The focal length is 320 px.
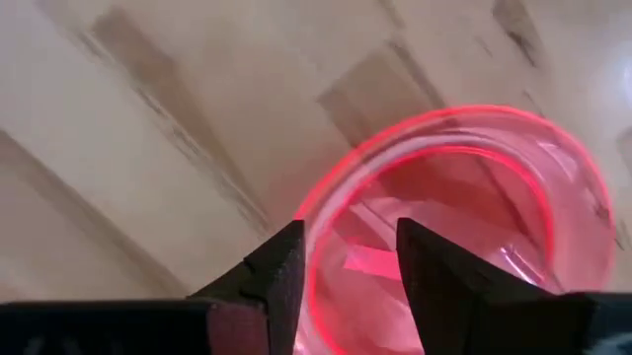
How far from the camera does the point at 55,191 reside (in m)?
0.109

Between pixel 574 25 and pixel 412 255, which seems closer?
pixel 412 255

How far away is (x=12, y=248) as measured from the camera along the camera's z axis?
0.111 meters

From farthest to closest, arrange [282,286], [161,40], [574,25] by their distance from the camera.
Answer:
[574,25] → [161,40] → [282,286]

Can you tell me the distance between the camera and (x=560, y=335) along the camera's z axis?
0.042 metres

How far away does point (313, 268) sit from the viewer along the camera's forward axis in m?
0.132

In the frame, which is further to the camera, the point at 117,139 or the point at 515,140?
the point at 515,140

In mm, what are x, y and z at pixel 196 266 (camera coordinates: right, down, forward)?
(-49, 34, 125)

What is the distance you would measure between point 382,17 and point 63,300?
157mm

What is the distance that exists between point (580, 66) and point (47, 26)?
0.193 meters

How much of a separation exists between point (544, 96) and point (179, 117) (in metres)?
0.143

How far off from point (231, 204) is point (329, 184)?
38mm

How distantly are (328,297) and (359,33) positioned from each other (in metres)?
0.105

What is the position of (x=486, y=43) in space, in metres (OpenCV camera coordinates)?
(0.063, -0.052, 0.122)

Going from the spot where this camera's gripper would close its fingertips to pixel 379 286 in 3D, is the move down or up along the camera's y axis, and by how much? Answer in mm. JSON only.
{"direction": "down", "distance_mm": 29}

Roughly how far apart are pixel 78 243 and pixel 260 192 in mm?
68

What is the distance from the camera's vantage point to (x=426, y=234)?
9.2 cm

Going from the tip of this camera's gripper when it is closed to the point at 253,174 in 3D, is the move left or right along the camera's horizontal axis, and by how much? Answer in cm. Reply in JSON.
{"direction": "left", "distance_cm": 3.6}

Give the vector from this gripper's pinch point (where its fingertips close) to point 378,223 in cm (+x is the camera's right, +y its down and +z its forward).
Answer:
(1.3, 0.0, 2.3)

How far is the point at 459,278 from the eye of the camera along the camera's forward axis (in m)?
0.066

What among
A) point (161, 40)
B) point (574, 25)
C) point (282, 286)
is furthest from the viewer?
point (574, 25)

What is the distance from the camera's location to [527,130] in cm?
13.3

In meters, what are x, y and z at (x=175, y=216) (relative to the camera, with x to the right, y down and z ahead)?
(-0.054, 0.014, 0.119)

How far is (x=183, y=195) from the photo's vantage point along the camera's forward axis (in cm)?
11.7

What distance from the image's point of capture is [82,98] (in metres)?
0.103

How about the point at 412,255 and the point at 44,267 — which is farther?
the point at 44,267

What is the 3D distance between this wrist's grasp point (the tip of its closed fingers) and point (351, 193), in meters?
0.022
